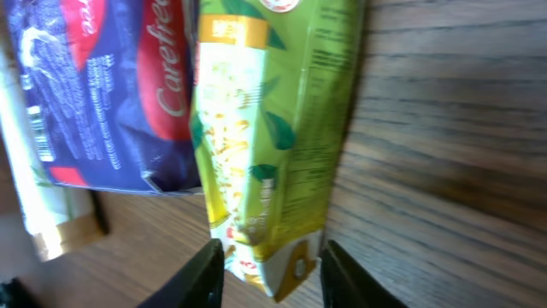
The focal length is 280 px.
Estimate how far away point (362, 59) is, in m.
0.12
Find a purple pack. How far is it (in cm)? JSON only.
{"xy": [103, 52], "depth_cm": 11.3}
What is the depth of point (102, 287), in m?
0.29
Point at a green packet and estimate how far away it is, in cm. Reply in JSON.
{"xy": [276, 51], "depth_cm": 8.5}
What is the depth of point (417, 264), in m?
0.12
